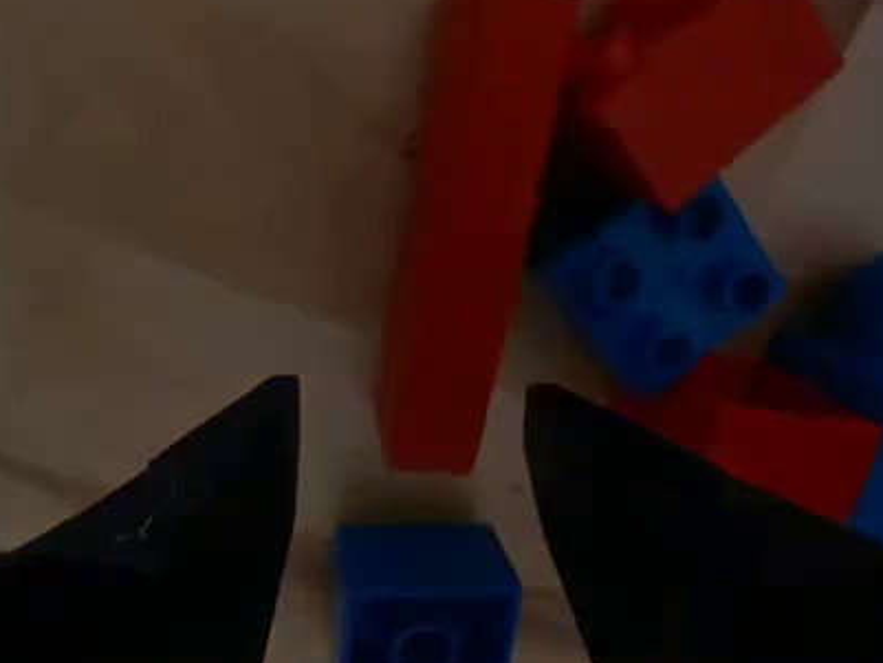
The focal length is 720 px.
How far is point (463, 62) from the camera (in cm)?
10.6
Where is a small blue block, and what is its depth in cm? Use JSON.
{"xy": [428, 587], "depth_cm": 12.8}
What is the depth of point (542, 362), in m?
0.14
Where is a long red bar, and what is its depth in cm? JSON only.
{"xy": [461, 223], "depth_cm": 10.8}
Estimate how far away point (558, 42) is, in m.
0.10
